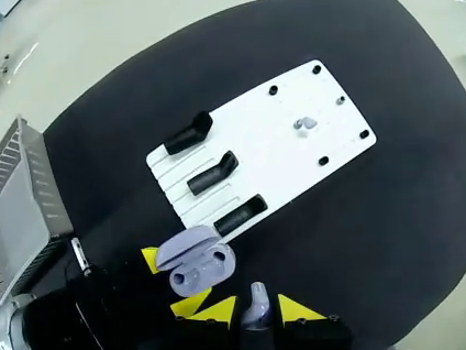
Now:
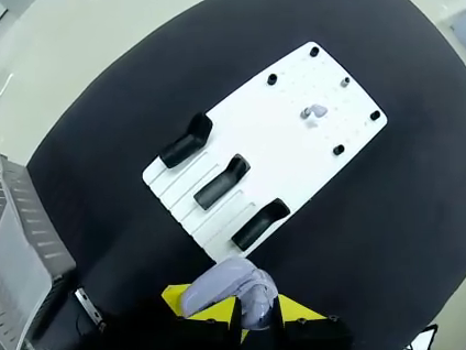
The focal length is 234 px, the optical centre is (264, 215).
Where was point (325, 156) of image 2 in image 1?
[310, 165]
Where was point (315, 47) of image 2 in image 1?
[318, 66]
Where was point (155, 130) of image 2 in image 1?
[164, 120]
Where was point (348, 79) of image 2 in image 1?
[344, 98]
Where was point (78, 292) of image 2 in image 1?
[74, 241]
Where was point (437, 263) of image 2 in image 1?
[411, 283]
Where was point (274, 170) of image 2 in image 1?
[262, 169]
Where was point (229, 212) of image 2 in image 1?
[216, 202]
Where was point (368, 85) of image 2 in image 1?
[363, 105]
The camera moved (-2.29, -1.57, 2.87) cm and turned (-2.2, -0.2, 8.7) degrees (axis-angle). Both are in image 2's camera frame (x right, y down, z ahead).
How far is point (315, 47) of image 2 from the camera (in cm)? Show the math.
In image 1: (318, 66)
Lens distortion: too large to triangulate
Estimated depth ≈ 25.3 cm
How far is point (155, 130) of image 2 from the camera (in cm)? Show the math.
In image 1: (164, 120)
Lens distortion: too large to triangulate
Estimated depth ≈ 25.5 cm
